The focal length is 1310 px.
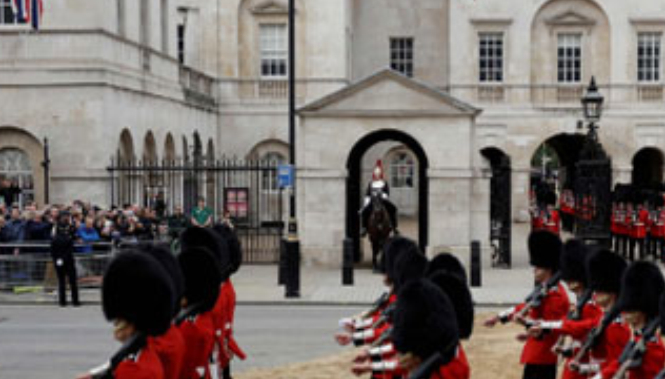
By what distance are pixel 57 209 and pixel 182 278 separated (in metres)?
16.0

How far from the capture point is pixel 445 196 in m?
26.2

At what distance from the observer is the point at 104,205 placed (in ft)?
95.1

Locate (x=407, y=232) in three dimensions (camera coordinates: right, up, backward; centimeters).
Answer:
(232, -134, -4070)

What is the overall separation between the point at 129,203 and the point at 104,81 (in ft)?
8.88

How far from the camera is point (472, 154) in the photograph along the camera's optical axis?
2624cm

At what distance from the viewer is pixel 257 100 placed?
1787 inches

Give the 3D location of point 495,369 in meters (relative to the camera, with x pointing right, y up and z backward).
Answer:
(1.85, -2.04, -14.73)

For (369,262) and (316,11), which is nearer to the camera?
(369,262)

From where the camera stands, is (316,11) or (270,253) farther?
(316,11)

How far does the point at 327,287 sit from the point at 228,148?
22016 millimetres

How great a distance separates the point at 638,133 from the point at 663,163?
4.72 ft

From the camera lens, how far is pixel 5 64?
95.8ft

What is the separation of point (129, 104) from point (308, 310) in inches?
478

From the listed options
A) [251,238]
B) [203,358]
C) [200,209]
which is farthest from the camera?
[251,238]

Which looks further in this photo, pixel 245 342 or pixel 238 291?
pixel 238 291

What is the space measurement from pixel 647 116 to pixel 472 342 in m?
30.4

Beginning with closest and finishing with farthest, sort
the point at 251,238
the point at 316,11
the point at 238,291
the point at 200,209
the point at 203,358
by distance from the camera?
the point at 203,358 < the point at 238,291 < the point at 200,209 < the point at 251,238 < the point at 316,11

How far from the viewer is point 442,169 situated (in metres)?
26.2

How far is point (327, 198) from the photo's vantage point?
26423 mm

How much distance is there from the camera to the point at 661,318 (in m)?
7.52

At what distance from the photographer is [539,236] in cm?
1086

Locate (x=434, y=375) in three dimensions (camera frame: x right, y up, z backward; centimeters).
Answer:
(52, -96, -671)
